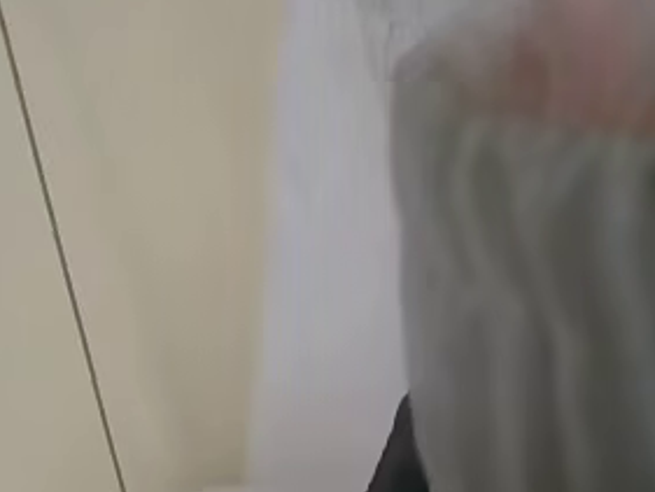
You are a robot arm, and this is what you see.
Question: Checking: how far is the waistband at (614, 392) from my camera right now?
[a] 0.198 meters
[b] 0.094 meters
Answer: [b] 0.094 meters

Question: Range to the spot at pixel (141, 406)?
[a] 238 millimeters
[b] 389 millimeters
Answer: [a] 238 millimeters

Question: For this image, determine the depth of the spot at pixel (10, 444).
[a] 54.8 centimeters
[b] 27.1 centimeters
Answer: [b] 27.1 centimeters

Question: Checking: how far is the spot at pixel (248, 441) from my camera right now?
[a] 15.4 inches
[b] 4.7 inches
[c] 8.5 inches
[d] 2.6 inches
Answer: [c] 8.5 inches

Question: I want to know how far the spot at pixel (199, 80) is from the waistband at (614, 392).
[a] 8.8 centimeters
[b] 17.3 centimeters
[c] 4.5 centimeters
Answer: [b] 17.3 centimeters

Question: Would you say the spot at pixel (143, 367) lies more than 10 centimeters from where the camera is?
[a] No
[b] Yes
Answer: [b] Yes

